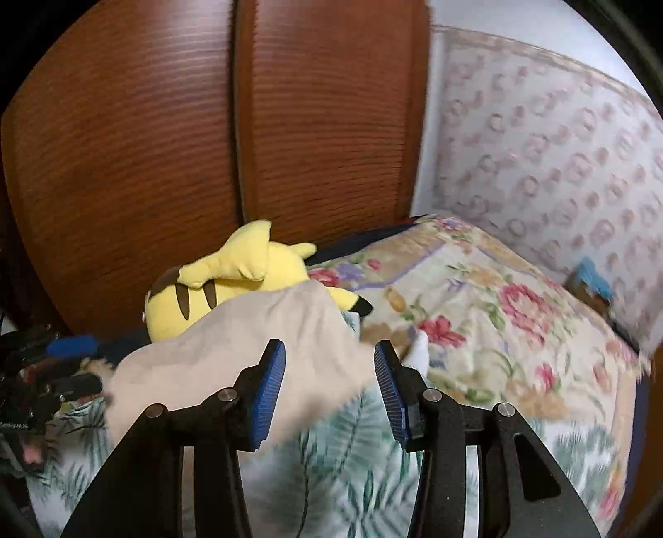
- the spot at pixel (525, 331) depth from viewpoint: 71 centimeters
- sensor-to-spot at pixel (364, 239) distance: 97 centimeters
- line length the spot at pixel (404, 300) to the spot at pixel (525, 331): 48 centimeters
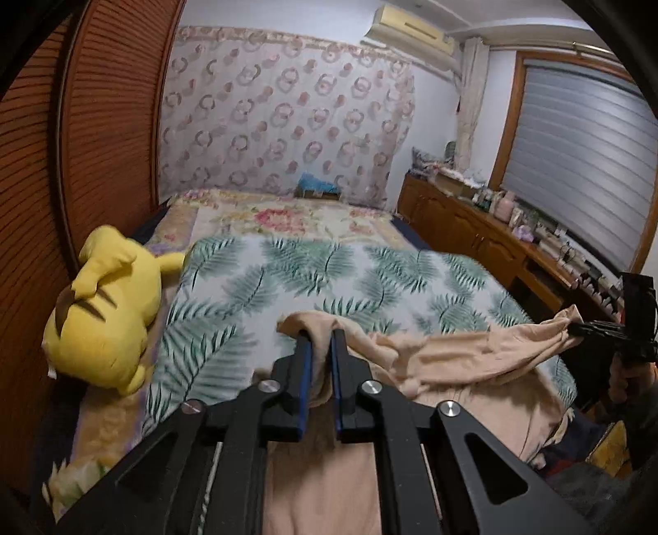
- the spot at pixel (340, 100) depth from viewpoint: 174 centimeters
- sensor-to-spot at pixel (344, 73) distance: 160 centimeters
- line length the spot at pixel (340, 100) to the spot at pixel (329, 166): 61 centimeters
